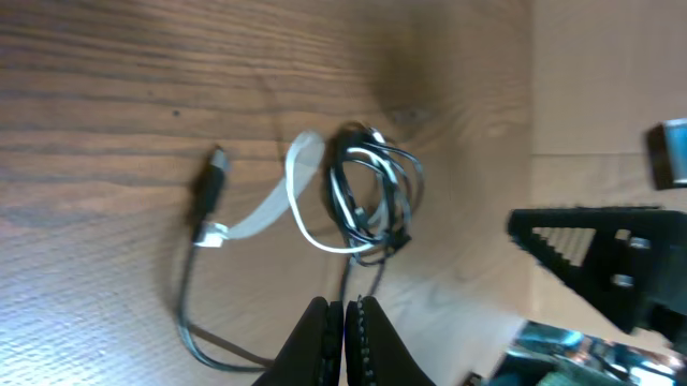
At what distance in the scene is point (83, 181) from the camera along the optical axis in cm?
17.6

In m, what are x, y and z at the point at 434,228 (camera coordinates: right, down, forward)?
(0.116, 0.047, 0.459)

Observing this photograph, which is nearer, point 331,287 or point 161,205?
point 161,205

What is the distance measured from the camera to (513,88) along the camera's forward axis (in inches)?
26.47

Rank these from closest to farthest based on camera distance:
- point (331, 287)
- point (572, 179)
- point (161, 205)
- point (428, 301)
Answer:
point (161, 205) → point (331, 287) → point (428, 301) → point (572, 179)

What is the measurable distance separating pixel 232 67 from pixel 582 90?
747 millimetres

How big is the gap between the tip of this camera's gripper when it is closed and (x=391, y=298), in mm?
315

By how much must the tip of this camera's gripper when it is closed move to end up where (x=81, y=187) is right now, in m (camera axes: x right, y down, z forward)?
(-0.134, -0.037, 0.081)

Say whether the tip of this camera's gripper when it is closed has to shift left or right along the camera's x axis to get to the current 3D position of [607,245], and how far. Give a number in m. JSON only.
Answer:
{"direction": "right", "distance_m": 0.142}

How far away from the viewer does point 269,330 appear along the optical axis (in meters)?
0.270

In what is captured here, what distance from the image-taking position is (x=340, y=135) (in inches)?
12.45

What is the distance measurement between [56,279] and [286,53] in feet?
0.666

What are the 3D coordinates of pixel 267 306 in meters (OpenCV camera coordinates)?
(-0.060, 0.087, 0.268)

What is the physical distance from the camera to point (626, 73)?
2.164 feet

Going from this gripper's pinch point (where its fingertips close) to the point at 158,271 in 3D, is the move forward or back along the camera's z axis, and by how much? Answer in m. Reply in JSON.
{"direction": "forward", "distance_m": 0.111}

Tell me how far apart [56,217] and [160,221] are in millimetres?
49

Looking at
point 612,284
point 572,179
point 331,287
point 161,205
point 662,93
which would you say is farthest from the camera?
point 572,179

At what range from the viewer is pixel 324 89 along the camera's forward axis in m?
0.299

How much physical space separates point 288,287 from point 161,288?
9.9 centimetres

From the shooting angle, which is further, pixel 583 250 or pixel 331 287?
pixel 331 287

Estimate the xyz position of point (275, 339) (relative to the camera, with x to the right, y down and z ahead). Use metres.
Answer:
(-0.056, 0.115, 0.275)

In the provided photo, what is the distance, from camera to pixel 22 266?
161mm

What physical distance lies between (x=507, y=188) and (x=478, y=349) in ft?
0.988

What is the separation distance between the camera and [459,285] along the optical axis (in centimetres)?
53.2

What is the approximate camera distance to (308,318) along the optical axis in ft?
0.253

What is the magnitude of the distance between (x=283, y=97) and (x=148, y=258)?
147 mm

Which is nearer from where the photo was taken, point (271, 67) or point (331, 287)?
point (271, 67)
